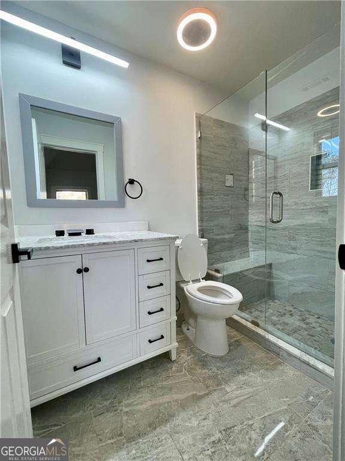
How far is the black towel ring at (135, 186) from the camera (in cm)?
177.9
